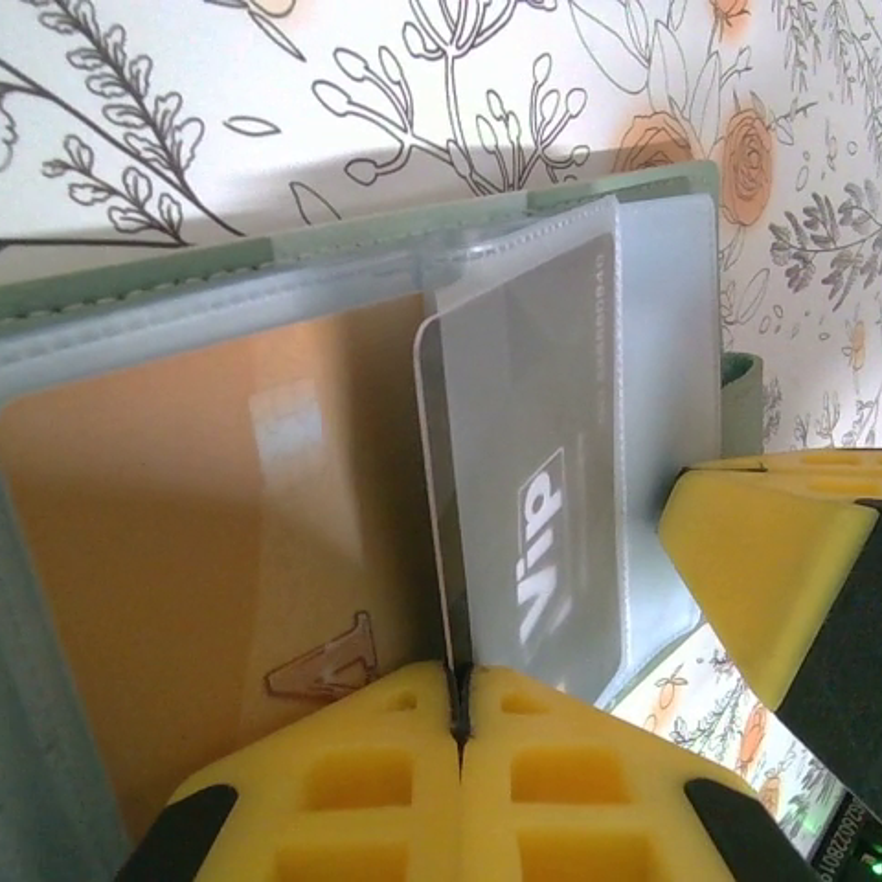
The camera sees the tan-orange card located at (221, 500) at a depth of 6.9 cm.
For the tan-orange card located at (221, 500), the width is 4.3 cm.
